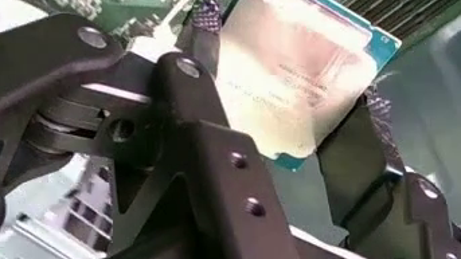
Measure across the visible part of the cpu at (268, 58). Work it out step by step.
Real size ≈ 4.3 cm
Endpoints: (219, 29), (350, 108)
Apparent size = sqrt((350 - 219)^2 + (108 - 29)^2) = 153 px
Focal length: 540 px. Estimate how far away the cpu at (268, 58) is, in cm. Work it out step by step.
Distance = focal length * real size / apparent size = 540 * 4.3 / 153 = 15.2 cm
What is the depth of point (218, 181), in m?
0.079
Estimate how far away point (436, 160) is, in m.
0.253
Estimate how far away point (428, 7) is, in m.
0.306
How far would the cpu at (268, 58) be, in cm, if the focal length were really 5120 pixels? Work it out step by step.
Distance = focal length * real size / apparent size = 5120 * 4.3 / 153 = 143.9 cm
